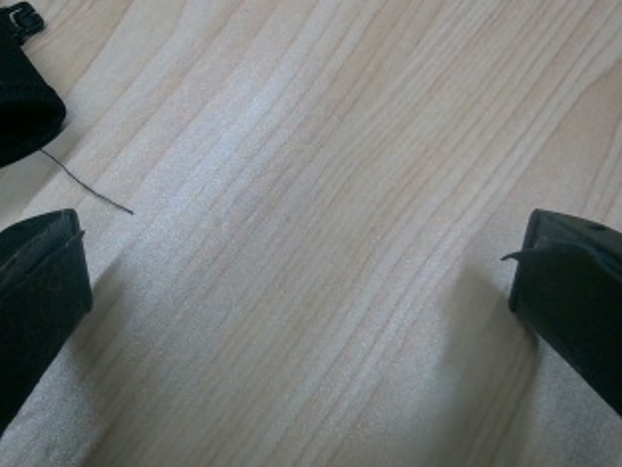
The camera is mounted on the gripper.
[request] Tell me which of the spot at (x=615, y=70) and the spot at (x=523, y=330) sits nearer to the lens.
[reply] the spot at (x=523, y=330)
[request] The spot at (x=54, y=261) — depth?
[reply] roughly 6.9 cm
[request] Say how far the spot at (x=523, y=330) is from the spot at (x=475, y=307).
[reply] roughly 1.1 cm
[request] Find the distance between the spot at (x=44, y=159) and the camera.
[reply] roughly 10.2 cm
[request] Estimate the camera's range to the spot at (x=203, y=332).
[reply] roughly 9.1 cm
